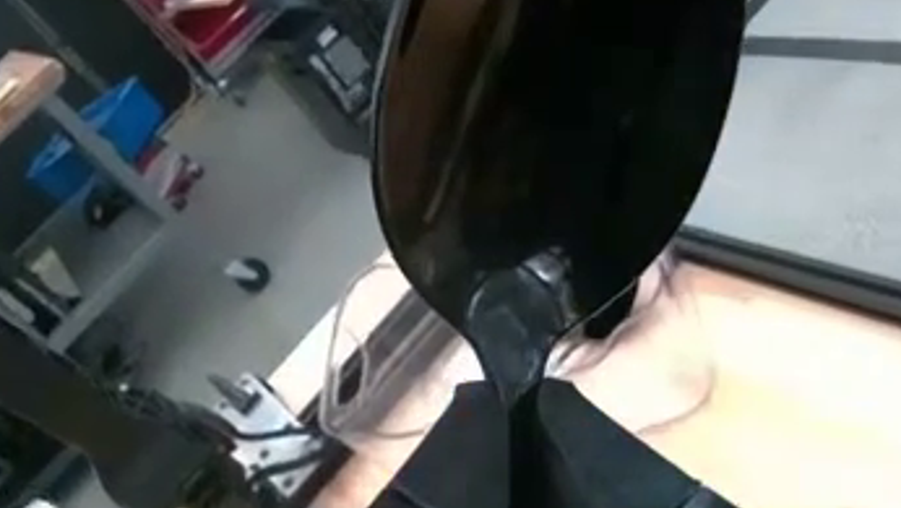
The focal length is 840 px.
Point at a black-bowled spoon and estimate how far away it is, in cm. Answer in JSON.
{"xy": [566, 29], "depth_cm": 10.6}
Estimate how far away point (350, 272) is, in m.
2.58
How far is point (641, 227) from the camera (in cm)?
11.7
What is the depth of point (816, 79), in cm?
200.1
